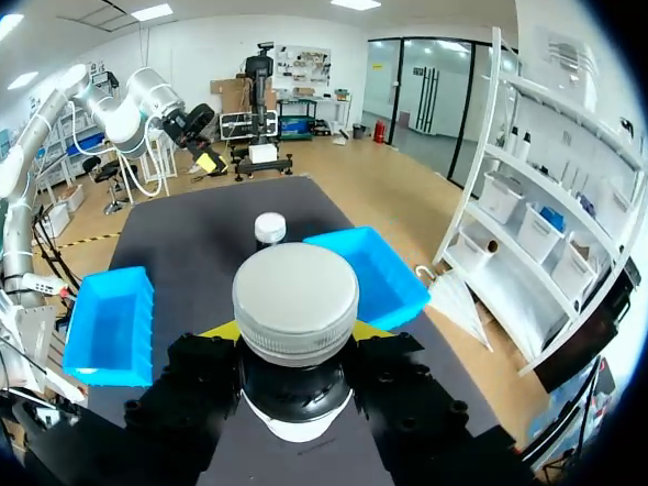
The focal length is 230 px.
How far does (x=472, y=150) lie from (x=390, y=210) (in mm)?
1823

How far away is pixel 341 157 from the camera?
130.78 inches

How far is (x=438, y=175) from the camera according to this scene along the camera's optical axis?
10.996 feet

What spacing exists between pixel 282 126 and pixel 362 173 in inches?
71.98

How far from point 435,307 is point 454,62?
3508mm

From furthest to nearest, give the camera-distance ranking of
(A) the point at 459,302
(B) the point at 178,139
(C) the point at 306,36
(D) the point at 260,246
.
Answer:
(C) the point at 306,36
(A) the point at 459,302
(B) the point at 178,139
(D) the point at 260,246

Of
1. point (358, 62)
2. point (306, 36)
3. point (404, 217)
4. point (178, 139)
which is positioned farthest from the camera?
point (358, 62)

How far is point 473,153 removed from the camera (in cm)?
267.3

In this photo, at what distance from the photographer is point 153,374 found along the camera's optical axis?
0.262 metres

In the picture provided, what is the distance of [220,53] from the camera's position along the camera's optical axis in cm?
266.8

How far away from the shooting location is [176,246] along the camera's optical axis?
0.500m

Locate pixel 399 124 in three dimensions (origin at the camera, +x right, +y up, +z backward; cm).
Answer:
(146.4, 221.2, -383.8)

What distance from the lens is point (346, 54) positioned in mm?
3578

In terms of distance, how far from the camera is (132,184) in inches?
80.22

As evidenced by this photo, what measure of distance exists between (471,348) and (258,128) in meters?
2.810

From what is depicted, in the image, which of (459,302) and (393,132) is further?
(393,132)

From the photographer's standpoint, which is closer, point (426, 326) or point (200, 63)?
point (426, 326)

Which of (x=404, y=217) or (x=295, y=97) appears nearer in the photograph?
(x=404, y=217)

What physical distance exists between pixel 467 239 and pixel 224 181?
8.034 ft

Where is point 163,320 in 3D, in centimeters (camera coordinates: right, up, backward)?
(-30.1, -15.1, -34.5)

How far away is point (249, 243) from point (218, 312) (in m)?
0.208

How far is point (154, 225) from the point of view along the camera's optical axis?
546 millimetres

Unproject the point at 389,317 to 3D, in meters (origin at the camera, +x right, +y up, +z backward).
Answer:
(0.105, -0.118, -0.346)
